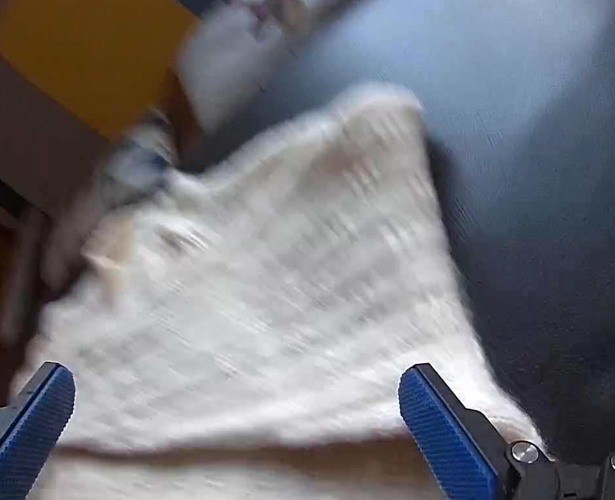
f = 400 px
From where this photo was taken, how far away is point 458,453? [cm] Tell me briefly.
Point 458,453 has a depth from the camera of 8.2 cm.
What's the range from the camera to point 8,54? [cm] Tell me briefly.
Point 8,54 sits 69.2 cm from the camera.
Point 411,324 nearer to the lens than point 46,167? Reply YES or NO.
YES
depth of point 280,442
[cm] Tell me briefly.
The z-distance from the camera to point 280,442 is 16.9 cm.
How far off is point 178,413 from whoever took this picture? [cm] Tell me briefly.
Seen from the camera, point 178,413 lies at a depth of 21.4 cm.
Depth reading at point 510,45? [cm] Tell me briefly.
The z-distance from the camera to point 510,45 is 18.7 cm.
